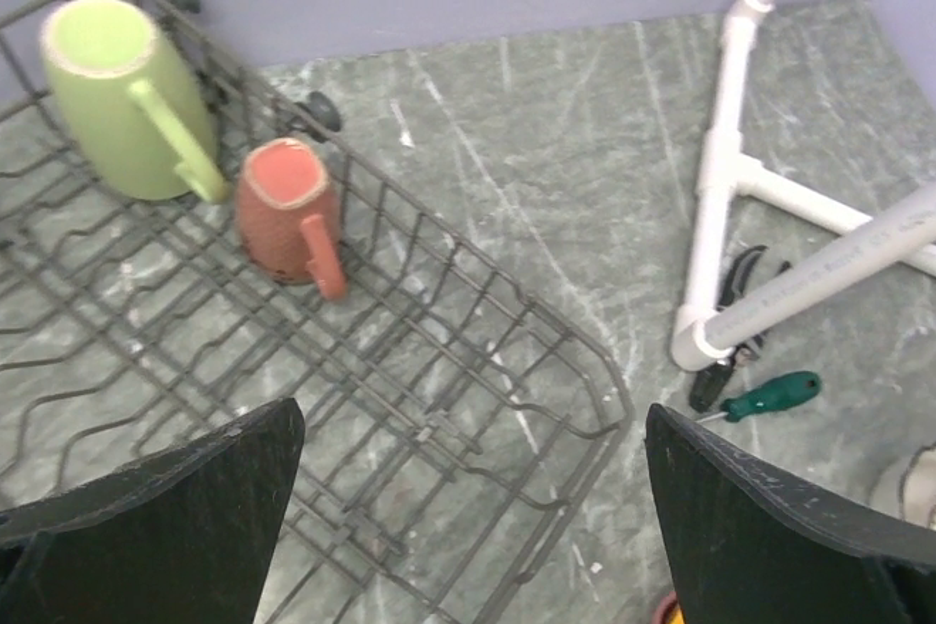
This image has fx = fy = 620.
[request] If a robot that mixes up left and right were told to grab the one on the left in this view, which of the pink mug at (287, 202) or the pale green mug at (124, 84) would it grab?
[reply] the pink mug
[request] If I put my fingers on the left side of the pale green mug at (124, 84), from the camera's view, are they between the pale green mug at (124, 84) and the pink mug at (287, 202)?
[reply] no
